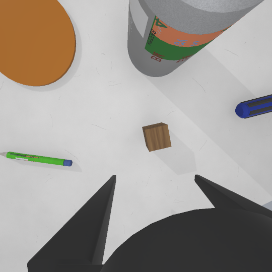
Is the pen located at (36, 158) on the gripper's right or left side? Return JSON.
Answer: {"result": "left"}
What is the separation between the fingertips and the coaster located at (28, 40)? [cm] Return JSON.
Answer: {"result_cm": 20.1}
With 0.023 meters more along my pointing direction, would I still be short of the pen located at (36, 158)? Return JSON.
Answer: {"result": true}
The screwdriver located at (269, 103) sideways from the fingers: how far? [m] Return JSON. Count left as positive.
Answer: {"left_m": -0.135}
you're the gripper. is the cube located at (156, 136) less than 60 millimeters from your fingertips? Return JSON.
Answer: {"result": true}
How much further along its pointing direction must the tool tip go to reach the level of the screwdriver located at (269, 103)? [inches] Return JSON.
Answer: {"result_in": 1.2}
